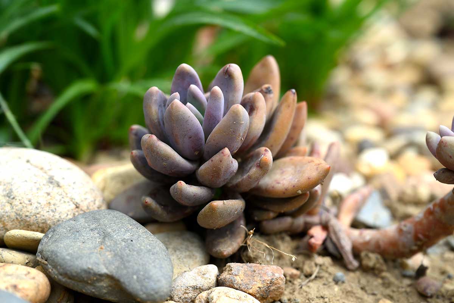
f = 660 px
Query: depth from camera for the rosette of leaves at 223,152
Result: 0.251 meters
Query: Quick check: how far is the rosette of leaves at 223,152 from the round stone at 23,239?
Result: 0.086 meters
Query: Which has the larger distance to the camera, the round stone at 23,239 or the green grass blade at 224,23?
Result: The green grass blade
